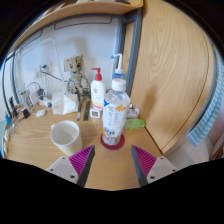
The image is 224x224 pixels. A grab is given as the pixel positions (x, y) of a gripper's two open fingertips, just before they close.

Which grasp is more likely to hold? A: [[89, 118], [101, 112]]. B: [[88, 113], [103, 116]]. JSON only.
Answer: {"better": "B", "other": "blocked"}

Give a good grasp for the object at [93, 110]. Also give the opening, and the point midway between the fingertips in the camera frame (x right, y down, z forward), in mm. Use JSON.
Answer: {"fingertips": [[88, 114], [103, 116]], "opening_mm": 70, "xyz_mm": [-72, 16, 372]}

